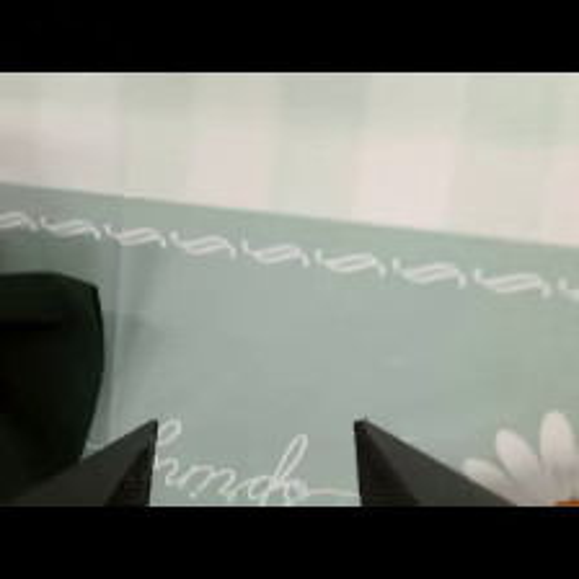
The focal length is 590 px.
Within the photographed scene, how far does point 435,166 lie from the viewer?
266mm

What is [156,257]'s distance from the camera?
30.1 centimetres

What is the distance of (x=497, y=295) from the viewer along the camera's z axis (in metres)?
0.267

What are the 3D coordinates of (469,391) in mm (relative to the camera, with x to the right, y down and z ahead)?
(101, 32, 275)

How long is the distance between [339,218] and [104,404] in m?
0.158

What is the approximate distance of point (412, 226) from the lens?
0.271m

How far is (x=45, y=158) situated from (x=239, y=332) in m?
0.135

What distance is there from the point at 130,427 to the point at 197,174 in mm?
137

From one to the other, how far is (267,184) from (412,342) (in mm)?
101

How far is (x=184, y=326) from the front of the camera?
0.990ft

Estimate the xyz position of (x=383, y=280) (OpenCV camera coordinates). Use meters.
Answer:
(0.062, -0.019, 0.276)

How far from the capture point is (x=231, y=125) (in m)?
0.282

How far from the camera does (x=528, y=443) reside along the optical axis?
27.2cm

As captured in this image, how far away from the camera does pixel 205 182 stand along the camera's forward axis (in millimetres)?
289

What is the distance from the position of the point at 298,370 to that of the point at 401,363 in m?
0.049

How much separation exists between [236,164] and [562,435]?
195mm

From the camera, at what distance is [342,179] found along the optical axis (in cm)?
27.5

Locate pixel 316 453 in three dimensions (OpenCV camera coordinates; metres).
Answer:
(0.032, 0.066, 0.294)
